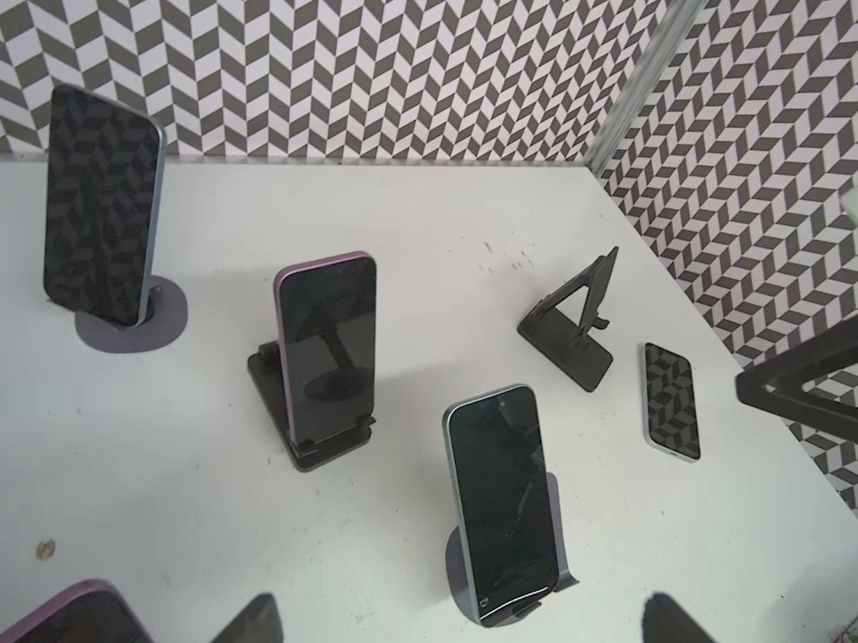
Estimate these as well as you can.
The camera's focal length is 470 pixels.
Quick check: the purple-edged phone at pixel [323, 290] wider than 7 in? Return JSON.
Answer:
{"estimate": false}
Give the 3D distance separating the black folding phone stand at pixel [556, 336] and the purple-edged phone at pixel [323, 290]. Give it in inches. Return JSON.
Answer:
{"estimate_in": 13.3}
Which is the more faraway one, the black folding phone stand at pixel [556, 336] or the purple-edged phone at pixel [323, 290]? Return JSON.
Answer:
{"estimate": "black folding phone stand"}
